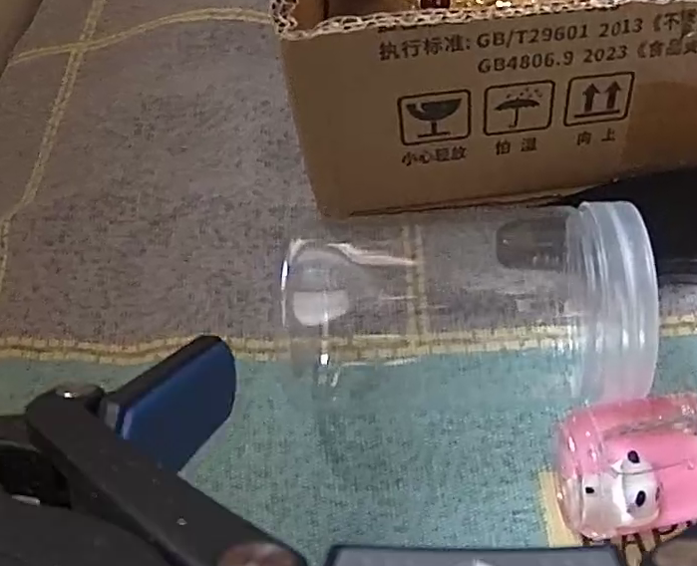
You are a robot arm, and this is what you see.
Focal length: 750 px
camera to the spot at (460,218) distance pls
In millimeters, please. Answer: 239 mm
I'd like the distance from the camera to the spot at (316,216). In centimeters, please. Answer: 24.4 cm
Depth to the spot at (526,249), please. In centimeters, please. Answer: 22.9 cm
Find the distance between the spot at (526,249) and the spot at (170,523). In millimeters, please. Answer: 176 mm
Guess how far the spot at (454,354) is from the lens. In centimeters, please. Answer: 21.3 cm
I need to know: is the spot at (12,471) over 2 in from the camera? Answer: yes
